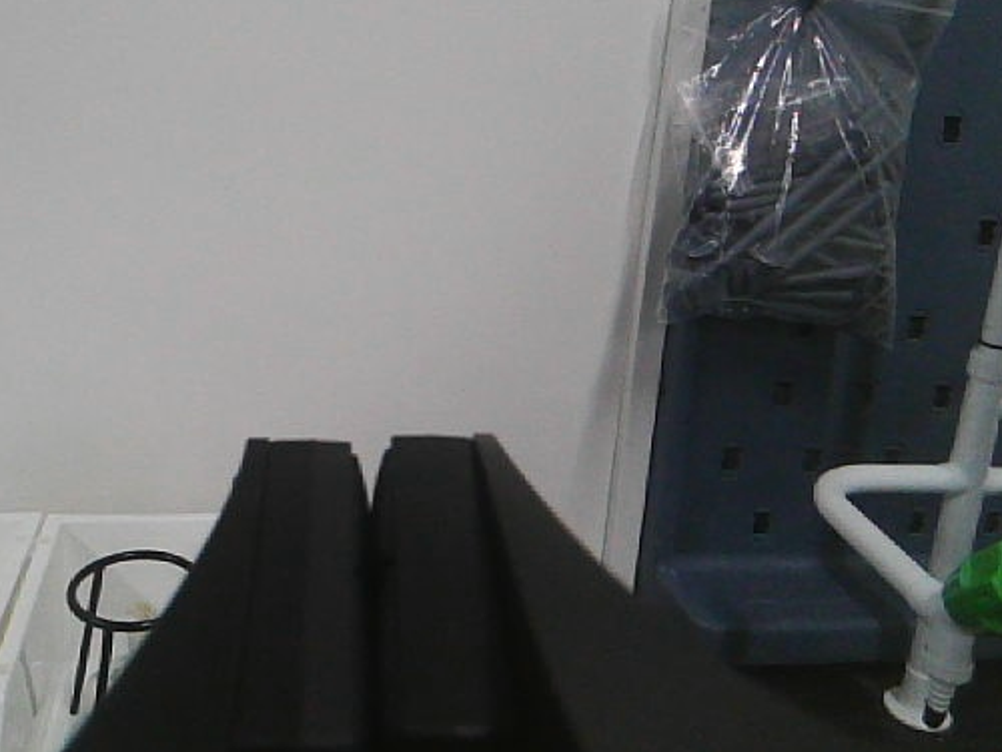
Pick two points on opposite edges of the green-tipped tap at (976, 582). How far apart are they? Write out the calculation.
Actual size ≈ 3.8 cm
Endpoints: (976, 552), (976, 630)
Size in pixels = 630 - 552 = 78 px
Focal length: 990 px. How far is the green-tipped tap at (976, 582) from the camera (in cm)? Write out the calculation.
Distance = focal length × actual size / size in pixels = 990 × 3.8 / 78 = 48.2 cm
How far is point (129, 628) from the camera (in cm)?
56.5
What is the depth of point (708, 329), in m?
0.79
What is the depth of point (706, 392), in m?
0.80
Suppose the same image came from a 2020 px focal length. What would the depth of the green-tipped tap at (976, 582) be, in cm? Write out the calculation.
Distance = focal length × actual size / size in pixels = 2020 × 3.8 / 78 = 98.4 cm
